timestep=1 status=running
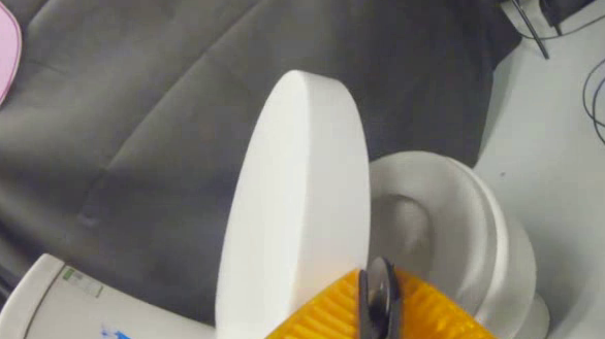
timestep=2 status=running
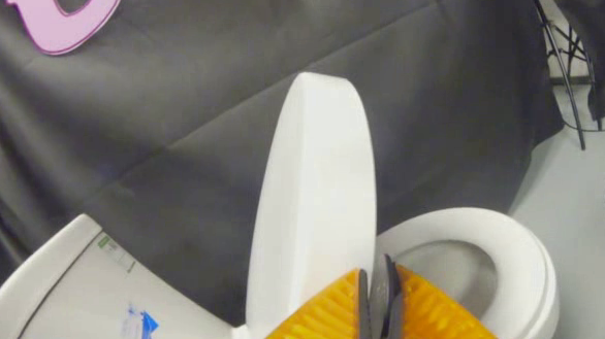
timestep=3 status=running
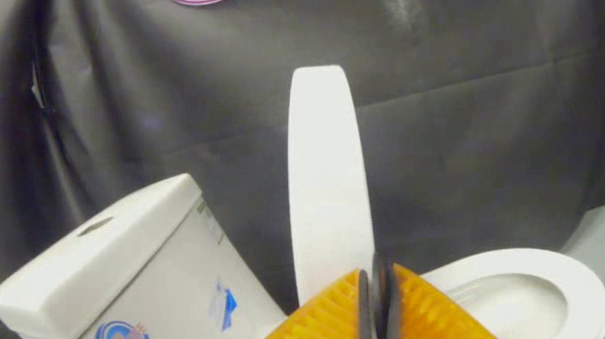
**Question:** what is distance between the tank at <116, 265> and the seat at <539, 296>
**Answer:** approximately 518 millimeters

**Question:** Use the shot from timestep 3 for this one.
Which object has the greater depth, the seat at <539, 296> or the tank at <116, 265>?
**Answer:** the seat

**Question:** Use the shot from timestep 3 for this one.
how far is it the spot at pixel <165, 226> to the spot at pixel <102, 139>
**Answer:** approximately 473 millimeters

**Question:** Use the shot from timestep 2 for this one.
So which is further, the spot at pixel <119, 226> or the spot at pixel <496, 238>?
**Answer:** the spot at pixel <119, 226>

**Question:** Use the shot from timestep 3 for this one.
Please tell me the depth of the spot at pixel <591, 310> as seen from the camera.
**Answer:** approximately 264 millimeters

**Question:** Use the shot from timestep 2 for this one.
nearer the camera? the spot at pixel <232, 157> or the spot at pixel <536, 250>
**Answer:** the spot at pixel <536, 250>

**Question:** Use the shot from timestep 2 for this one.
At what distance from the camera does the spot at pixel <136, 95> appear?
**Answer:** approximately 619 millimeters

